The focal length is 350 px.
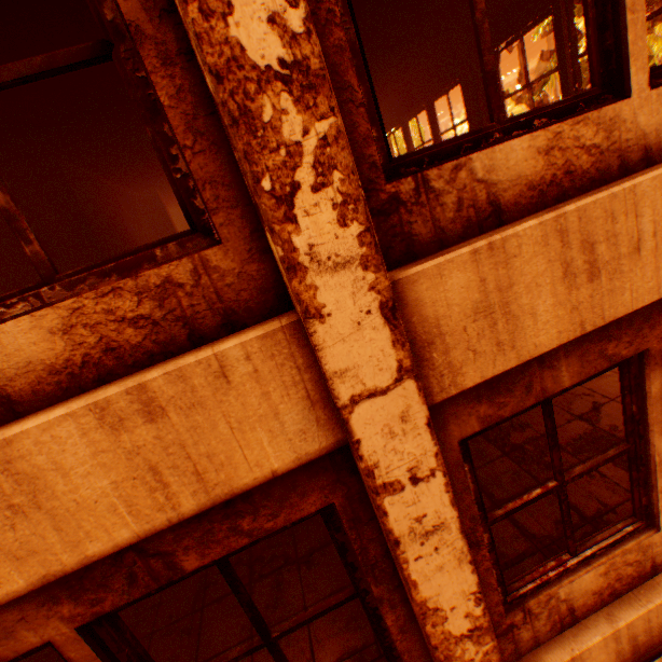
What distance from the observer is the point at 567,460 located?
155 inches

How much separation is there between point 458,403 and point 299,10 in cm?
185

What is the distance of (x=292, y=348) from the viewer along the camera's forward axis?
149cm

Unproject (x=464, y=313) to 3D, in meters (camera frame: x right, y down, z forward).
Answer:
(0.63, -0.09, 1.63)

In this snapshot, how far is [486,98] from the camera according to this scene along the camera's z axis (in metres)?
1.65

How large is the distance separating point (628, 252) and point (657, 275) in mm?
263

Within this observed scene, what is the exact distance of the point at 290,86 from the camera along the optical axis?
1.18 metres

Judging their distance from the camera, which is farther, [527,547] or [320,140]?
[527,547]

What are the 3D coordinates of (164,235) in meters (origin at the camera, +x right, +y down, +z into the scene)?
(-4.90, -2.82, 10.12)

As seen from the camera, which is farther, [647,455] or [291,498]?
[647,455]

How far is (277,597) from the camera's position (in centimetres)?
363

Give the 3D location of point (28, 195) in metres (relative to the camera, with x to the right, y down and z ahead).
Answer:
(-4.85, -2.18, 5.52)

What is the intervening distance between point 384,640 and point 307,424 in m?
1.82

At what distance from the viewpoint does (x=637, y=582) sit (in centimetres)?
273

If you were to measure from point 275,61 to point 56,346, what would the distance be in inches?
53.3

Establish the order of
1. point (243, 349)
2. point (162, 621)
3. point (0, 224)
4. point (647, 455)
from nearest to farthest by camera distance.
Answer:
1. point (243, 349)
2. point (647, 455)
3. point (162, 621)
4. point (0, 224)

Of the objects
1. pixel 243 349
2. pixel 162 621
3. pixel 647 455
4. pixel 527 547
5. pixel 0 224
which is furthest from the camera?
pixel 0 224

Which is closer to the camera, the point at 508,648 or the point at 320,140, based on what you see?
the point at 320,140

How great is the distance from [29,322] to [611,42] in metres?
2.93

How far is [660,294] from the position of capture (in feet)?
6.21

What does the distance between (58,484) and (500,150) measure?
241cm

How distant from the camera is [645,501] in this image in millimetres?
2603

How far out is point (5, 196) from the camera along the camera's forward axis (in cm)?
130
